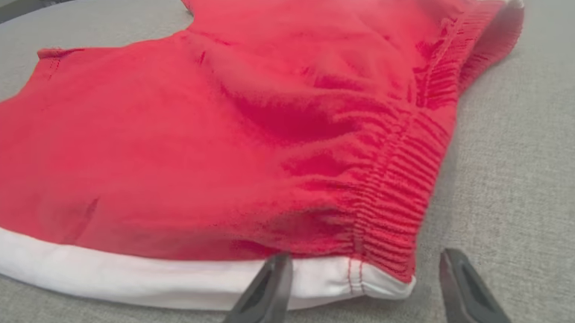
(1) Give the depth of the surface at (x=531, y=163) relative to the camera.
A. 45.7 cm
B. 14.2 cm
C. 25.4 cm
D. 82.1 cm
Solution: B
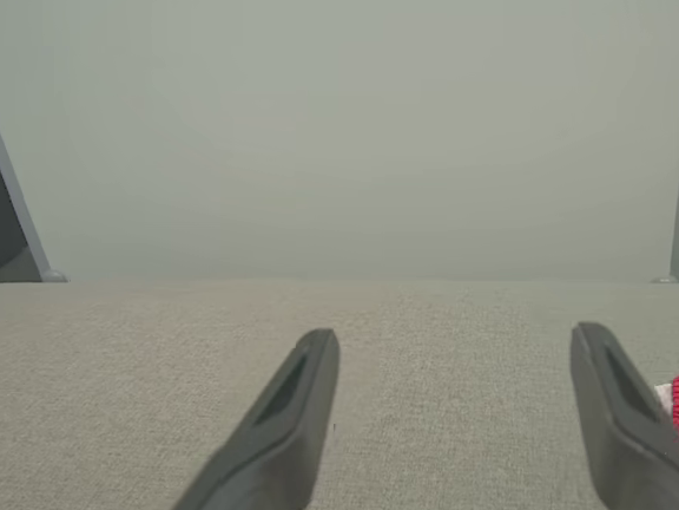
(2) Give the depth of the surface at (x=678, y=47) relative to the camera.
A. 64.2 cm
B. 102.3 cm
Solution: A
